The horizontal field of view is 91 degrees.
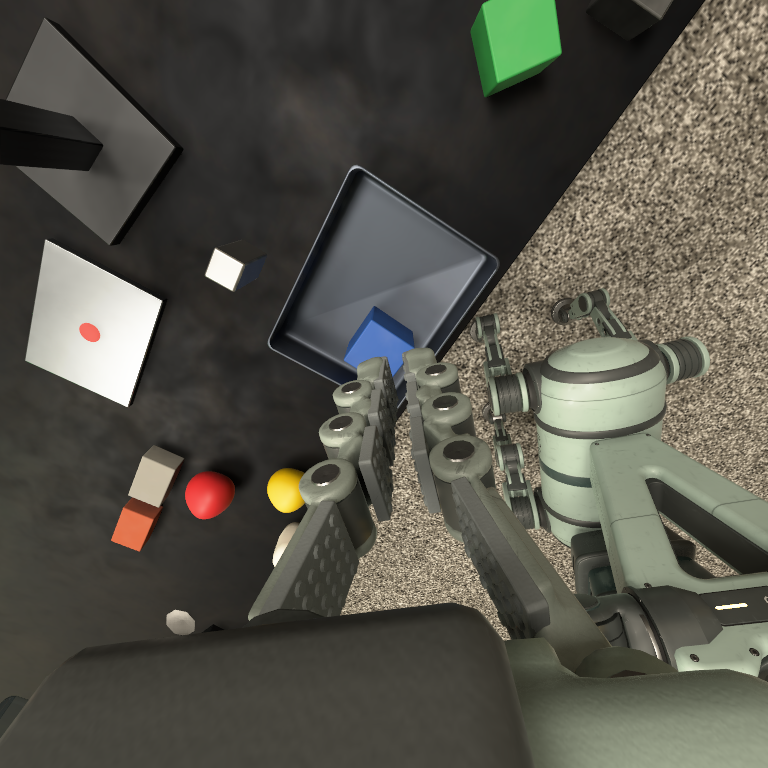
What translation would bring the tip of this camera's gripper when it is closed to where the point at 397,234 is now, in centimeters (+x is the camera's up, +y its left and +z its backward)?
(17.5, -0.9, -27.7)

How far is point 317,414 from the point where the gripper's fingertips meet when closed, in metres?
0.408

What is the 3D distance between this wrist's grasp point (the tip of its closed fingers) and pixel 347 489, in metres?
0.064

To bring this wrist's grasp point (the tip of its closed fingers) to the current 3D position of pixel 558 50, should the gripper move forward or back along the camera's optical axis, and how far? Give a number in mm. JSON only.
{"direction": "forward", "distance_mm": 161}

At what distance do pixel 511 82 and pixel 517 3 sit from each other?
0.054m

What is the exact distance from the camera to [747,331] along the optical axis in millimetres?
1304

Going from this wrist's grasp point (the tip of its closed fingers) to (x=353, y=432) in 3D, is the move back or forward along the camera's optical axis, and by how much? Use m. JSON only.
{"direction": "back", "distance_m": 0.039}

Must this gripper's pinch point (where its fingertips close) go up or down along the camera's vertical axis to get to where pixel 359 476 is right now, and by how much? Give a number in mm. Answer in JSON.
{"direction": "down", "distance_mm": 22}

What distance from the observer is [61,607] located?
77.1 centimetres

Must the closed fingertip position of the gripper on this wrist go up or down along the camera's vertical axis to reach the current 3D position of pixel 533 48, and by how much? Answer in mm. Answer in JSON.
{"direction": "up", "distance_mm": 283}

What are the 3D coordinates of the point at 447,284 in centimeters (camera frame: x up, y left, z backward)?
(12.0, -7.6, -45.1)

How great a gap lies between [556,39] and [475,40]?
0.074 m

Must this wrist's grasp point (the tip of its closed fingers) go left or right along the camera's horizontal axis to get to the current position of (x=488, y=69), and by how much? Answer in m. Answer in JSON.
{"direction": "right", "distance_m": 0.086}

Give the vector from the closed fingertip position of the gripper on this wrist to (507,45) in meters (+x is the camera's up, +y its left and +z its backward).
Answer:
(0.285, -0.096, -0.161)

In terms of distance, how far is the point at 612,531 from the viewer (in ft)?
1.948

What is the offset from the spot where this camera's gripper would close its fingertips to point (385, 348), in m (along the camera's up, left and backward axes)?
(0.045, 0.005, -0.275)

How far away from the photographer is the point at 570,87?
0.365m

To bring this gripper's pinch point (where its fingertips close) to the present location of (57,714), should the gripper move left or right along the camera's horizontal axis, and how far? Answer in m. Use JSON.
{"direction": "left", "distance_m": 0.026}

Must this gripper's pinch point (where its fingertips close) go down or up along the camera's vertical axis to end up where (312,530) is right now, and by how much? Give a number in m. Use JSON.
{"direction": "down", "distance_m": 0.027}

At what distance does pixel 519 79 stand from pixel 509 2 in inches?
2.32
